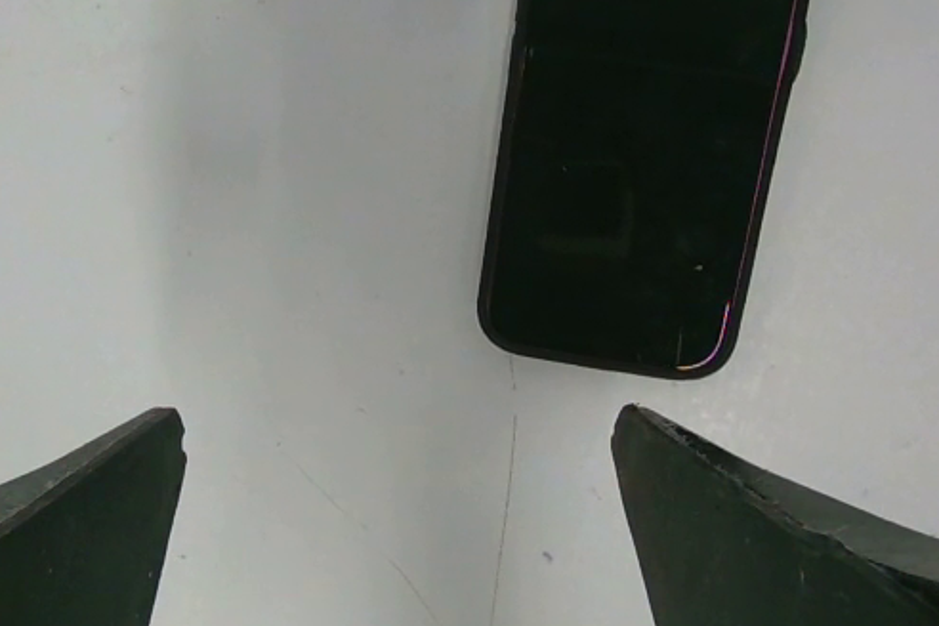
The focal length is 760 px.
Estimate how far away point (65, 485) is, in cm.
10.1
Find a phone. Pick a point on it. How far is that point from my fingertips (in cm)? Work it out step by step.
Where the fingertips would meet: pixel (393, 415), depth: about 14.9 cm
Phone: pixel (659, 33), depth: about 20.5 cm
Ahead = object depth - fingertip depth = 20.5 - 14.9 = 5.6 cm
Right of the fingertips: about 7.2 cm
Down from the fingertips: about -9.8 cm
Straight-line distance = sqrt(ahead^2 + right^2 + down^2) = sqrt(5.6^2 + 7.2^2 + (-9.8)^2) = 13.4 cm
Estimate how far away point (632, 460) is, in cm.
13.9
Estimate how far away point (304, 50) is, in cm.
23.9
